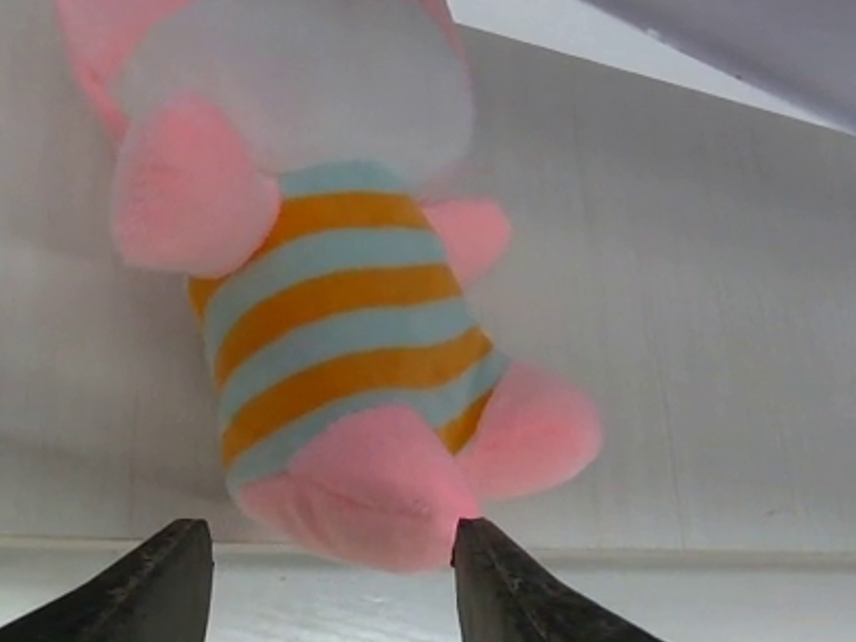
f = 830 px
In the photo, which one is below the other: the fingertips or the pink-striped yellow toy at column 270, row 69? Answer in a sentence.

The fingertips appear below the pink-striped yellow toy at column 270, row 69 in the photo.

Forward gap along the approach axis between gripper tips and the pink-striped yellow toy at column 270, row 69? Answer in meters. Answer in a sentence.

The approach-axis offset between the TCP and the pink-striped yellow toy at column 270, row 69 is 0.08 m.

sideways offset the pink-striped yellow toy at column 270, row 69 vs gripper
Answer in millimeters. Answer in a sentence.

The TCP must translate sideways to align with the pink-striped yellow toy at column 270, row 69, by 13 mm left.

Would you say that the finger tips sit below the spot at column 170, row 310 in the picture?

Yes.

